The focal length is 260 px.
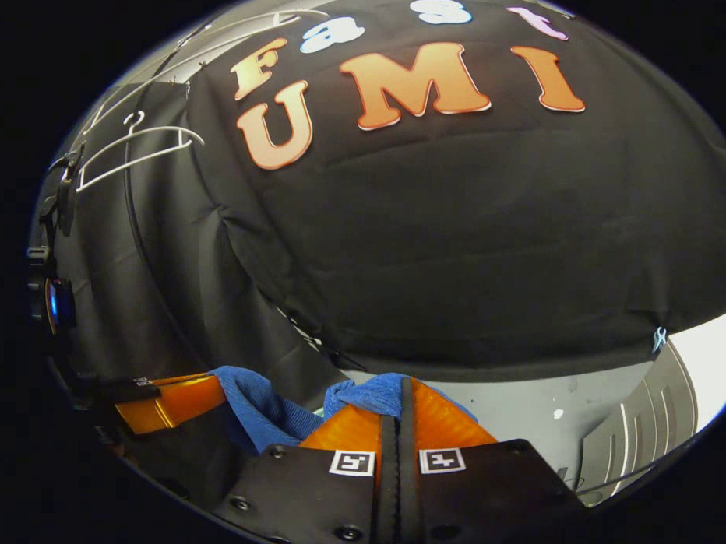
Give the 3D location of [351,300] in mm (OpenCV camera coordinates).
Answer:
(-45, 126, 959)

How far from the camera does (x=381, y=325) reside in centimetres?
98.0

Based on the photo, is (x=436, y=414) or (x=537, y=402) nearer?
(x=436, y=414)

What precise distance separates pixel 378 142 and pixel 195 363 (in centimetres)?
121.9

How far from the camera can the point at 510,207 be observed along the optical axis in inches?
23.57

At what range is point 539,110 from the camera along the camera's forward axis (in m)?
0.417

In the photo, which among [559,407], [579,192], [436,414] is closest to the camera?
[436,414]

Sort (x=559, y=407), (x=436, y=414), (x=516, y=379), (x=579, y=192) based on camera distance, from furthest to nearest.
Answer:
(x=516, y=379) → (x=559, y=407) → (x=579, y=192) → (x=436, y=414)

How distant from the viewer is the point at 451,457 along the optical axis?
0.185ft

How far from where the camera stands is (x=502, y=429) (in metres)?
0.739

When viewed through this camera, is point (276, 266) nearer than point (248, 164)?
No

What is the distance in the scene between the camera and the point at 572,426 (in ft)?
1.813

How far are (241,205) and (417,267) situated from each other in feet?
2.354

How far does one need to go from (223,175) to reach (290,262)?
501 millimetres

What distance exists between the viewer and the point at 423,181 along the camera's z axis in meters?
0.653

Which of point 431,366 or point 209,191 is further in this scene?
point 431,366

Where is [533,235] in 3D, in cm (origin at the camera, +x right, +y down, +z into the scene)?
(50.1, -12.8, 61.0)

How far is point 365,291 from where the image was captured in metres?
0.914

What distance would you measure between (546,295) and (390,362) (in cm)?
75.3

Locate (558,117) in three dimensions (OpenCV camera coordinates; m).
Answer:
(0.529, -0.513, 0.399)

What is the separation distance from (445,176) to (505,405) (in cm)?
110.5

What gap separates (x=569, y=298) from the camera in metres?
0.647

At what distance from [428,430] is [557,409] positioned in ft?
3.895
